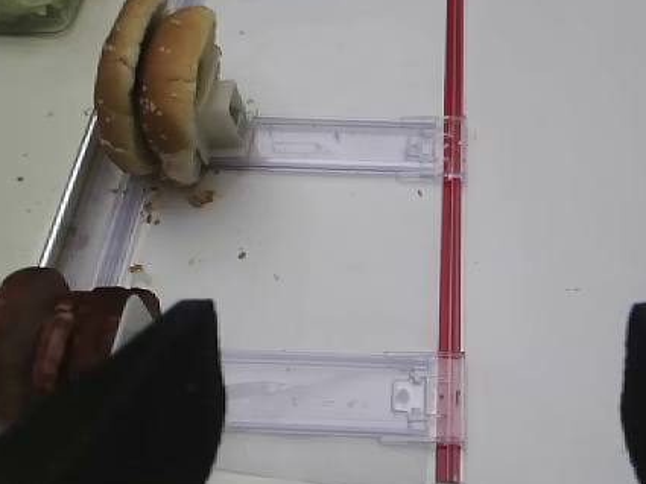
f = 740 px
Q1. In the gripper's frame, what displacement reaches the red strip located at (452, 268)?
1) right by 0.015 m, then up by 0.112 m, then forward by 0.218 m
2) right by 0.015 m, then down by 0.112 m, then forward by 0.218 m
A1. 2

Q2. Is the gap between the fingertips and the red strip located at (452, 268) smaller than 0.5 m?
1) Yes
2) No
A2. 1

